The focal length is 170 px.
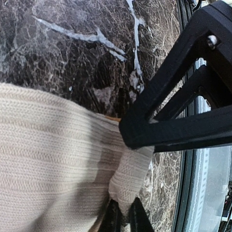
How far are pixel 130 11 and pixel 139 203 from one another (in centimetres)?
15.0

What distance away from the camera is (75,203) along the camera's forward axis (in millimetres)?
76

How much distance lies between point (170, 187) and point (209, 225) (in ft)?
1.018

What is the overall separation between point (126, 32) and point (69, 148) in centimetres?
10.3

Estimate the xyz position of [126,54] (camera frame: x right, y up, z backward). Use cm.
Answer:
(0.8, 4.7, -12.3)

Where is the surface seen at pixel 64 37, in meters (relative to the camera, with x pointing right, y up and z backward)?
(-0.030, 0.045, -0.086)

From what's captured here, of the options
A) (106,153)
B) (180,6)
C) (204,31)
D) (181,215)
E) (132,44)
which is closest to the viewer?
(204,31)

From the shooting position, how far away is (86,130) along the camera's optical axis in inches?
3.21

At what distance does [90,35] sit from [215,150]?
0.333m

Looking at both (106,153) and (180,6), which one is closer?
(106,153)

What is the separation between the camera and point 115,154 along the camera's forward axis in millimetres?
96

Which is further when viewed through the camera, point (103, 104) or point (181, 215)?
point (181, 215)

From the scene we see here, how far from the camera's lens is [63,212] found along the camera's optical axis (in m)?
0.071

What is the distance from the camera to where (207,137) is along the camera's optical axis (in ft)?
0.212

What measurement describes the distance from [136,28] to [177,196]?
7.48 inches

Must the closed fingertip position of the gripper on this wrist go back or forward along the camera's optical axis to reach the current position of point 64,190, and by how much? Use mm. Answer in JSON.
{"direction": "back", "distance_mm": 20}

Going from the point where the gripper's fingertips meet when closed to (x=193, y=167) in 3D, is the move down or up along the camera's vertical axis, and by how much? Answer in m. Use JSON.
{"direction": "down", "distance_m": 0.023}

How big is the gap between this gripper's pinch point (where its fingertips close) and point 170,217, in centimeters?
11.7

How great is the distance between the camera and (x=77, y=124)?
0.253 feet

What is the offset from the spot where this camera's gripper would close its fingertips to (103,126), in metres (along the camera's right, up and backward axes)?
(-0.012, 0.046, -0.002)

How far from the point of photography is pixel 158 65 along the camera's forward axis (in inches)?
6.16

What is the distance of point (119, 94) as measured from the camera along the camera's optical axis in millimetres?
115

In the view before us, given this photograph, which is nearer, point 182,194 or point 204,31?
point 204,31

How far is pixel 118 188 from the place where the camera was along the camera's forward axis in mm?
78

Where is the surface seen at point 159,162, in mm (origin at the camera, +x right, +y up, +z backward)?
(40, -44, -148)

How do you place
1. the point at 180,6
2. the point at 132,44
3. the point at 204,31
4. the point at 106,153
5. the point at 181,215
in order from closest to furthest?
the point at 204,31 < the point at 106,153 < the point at 132,44 < the point at 181,215 < the point at 180,6

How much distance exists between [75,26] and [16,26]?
38 millimetres
